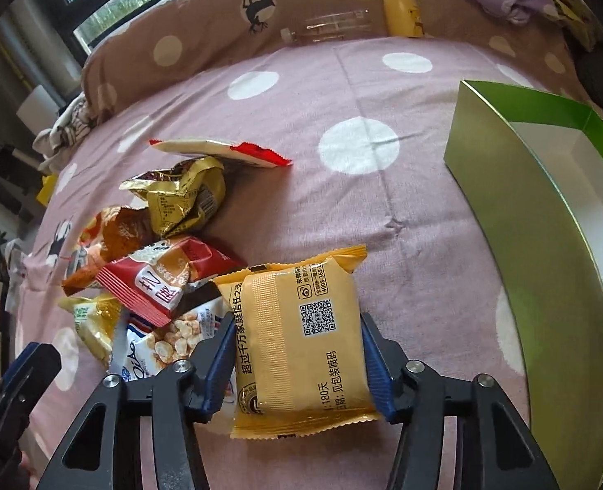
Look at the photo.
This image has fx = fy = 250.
[request] Work out how far the spot at (369, 173) is from the camera's viewpoint.
[reply] roughly 174 mm
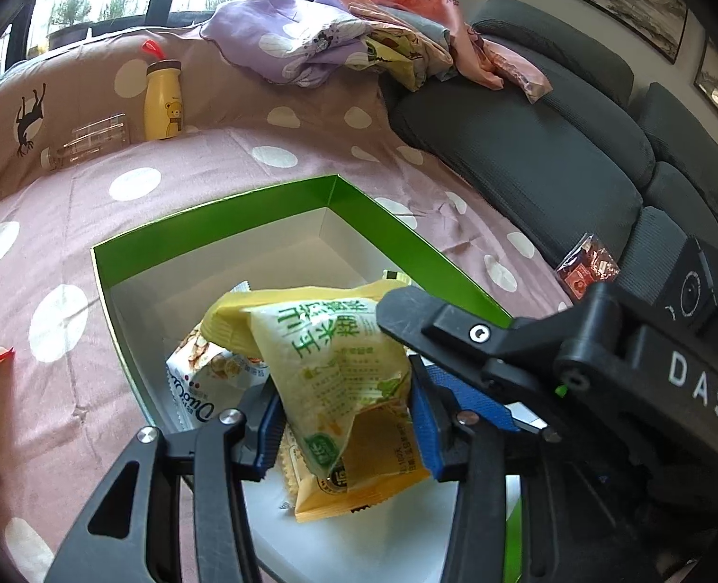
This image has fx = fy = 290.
[request] Work out how far the spot at (408, 230) is from the camera's viewpoint.
[reply] roughly 212 mm
